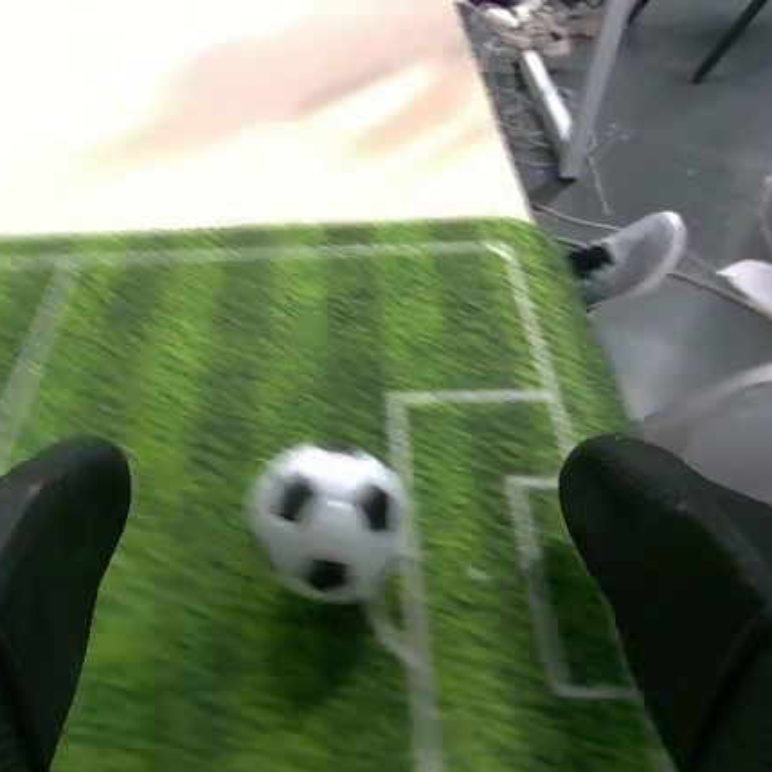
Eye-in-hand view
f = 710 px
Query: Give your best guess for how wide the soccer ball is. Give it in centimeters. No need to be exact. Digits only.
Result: 2
